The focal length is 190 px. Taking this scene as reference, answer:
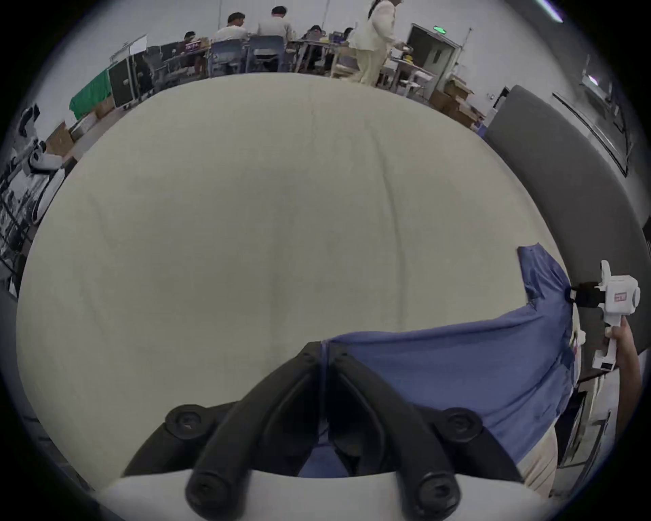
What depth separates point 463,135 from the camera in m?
0.649

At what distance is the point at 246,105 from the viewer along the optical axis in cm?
36.0

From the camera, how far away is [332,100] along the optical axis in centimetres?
44.1

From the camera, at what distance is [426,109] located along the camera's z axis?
0.703 m

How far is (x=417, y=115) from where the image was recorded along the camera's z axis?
1.827 ft

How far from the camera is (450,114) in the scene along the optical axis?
3138mm
